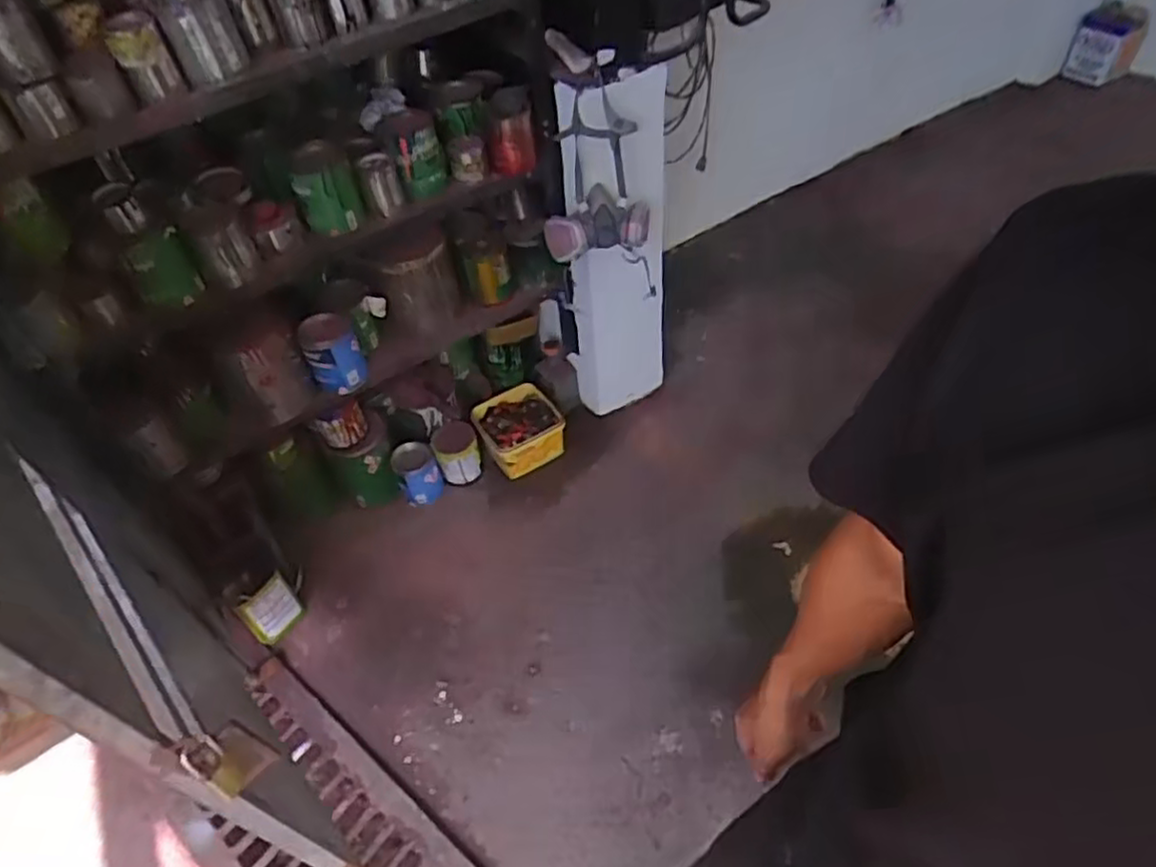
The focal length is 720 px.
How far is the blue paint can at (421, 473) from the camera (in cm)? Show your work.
Endpoints: (405, 442), (431, 503)
Real size ≈ 15.5 cm
Apparent size = sqrt((431 - 405)^2 + (503 - 442)^2) = 66 px
Depth = focal length * real size / apparent size = 720 * 15.5 / 66 = 169.1 cm
